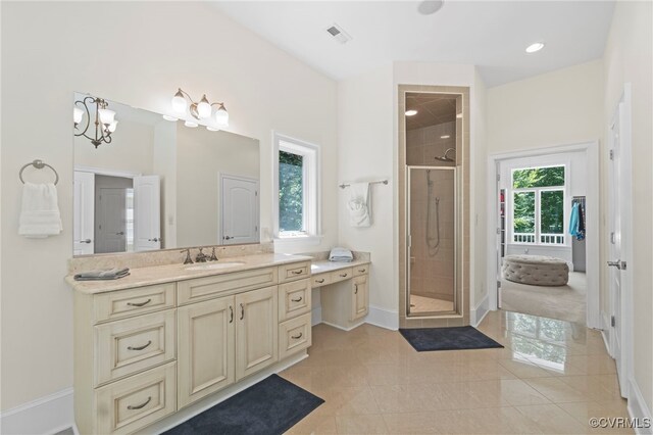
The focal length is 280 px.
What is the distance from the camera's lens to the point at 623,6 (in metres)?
2.05

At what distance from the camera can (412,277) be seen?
4293 millimetres

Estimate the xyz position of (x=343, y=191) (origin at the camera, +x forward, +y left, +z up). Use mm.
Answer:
(3719, -224, 346)

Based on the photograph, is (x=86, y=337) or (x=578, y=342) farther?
(x=578, y=342)

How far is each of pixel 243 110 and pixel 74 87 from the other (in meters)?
1.25

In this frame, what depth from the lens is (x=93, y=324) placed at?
1.40 metres

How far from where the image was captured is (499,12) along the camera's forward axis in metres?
2.49

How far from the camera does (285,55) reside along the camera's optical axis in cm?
314

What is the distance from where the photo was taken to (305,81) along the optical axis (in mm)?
3387

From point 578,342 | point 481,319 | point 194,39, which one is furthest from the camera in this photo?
point 481,319

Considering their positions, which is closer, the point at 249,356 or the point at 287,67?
the point at 249,356

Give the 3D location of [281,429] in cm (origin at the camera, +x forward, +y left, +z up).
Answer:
(170, 28, -129)

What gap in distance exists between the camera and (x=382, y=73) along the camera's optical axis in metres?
3.36

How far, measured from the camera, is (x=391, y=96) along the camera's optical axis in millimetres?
3283

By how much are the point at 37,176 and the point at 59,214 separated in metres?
0.25

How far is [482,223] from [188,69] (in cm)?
369

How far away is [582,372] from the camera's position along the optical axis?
7.55 feet

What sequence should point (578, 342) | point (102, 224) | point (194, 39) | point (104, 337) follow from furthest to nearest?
1. point (578, 342)
2. point (194, 39)
3. point (102, 224)
4. point (104, 337)

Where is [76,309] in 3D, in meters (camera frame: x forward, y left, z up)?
(1.67, 1.50, -0.55)

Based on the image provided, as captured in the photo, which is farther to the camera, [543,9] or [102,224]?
[543,9]

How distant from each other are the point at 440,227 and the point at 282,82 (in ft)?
9.36

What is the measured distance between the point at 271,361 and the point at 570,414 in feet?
6.73

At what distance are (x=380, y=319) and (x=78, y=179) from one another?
3103mm
